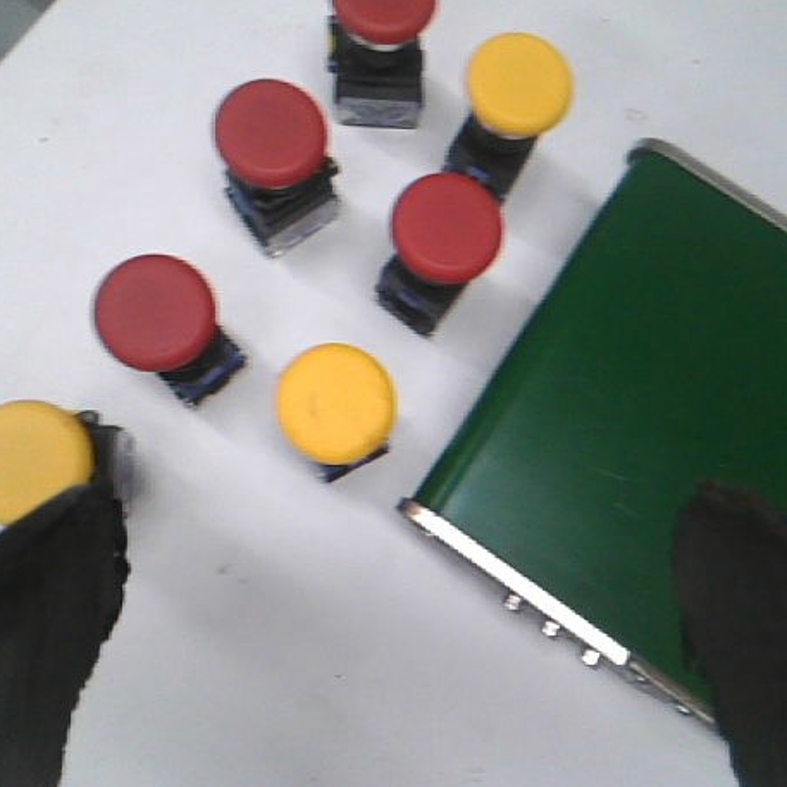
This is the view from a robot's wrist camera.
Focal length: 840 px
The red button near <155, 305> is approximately 3.7 centimeters in width.
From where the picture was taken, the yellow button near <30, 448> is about 25.2 centimeters away.
